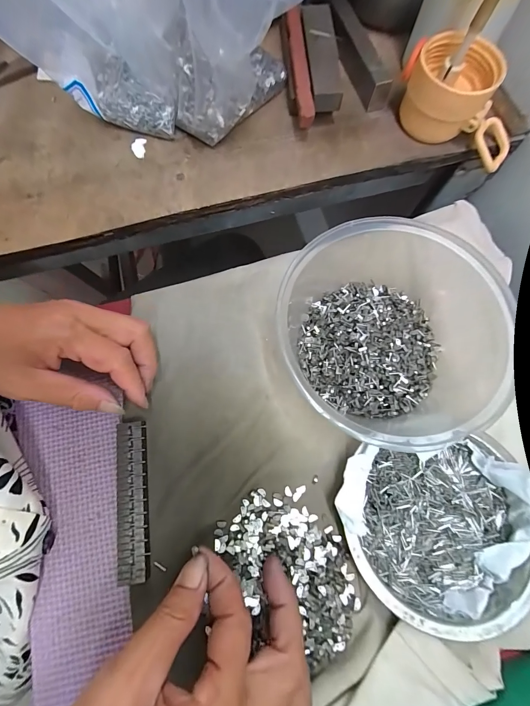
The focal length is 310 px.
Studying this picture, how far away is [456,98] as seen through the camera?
0.219 metres

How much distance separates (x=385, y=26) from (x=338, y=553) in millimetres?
454

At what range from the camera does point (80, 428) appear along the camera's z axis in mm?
235

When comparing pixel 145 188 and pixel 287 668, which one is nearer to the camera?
pixel 287 668

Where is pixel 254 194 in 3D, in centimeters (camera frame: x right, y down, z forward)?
(-0.9, -13.4, 25.3)

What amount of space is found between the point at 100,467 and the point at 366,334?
0.707ft

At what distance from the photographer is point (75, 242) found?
0.247 m

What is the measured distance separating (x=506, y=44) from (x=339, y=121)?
14.4 cm

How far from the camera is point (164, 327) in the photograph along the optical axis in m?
0.251

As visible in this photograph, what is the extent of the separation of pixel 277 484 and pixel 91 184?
0.923ft

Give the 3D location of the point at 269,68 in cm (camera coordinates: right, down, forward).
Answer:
(0.4, -24.9, 25.7)

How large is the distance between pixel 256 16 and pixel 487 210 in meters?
0.279

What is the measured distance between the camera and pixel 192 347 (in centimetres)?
24.6

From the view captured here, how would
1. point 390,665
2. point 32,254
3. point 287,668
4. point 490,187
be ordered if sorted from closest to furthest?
point 287,668, point 390,665, point 32,254, point 490,187

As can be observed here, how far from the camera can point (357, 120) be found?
0.270 metres

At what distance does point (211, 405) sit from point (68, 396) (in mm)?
93

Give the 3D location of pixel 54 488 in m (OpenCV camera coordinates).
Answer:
(-0.150, 0.095, 0.225)

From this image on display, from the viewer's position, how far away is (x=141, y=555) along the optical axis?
0.206 meters

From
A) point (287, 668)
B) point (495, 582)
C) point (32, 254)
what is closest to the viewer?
point (287, 668)

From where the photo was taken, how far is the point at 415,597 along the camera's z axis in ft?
0.682

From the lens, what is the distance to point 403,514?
21.7 cm

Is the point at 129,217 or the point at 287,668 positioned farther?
the point at 129,217
